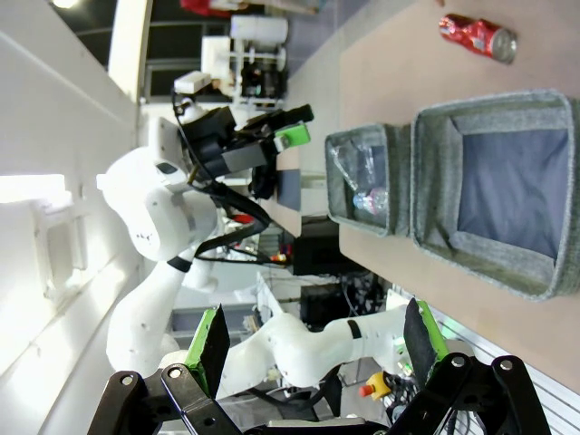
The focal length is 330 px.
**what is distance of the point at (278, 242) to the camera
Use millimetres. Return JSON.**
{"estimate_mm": 2401}

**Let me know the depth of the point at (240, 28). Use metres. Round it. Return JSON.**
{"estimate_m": 3.66}

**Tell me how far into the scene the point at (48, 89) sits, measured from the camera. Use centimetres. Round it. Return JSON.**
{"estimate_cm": 205}

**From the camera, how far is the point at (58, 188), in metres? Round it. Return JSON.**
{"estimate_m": 2.39}

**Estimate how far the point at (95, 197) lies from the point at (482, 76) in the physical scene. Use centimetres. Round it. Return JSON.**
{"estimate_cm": 379}

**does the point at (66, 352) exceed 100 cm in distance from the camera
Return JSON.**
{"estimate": true}

